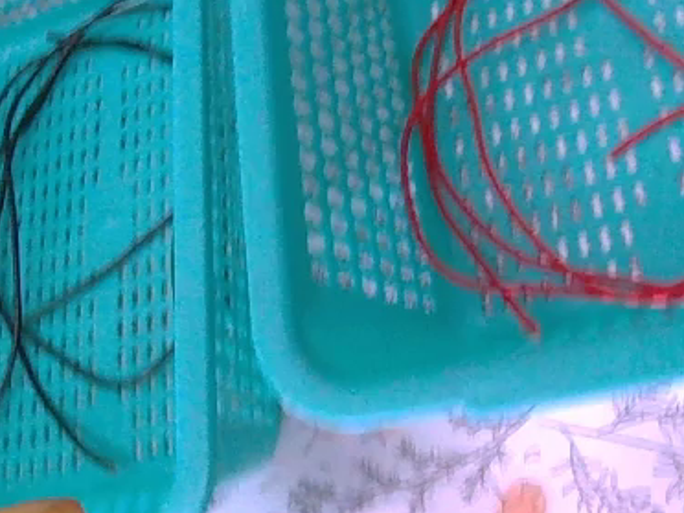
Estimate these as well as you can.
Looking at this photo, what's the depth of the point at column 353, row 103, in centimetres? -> 29.5cm.
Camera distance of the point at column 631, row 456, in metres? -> 0.261m.
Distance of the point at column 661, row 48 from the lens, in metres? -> 0.290m.
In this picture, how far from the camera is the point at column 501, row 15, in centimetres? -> 33.4cm.
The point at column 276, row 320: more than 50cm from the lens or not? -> No.
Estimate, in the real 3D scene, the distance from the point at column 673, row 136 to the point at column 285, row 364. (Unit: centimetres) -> 18.7cm.
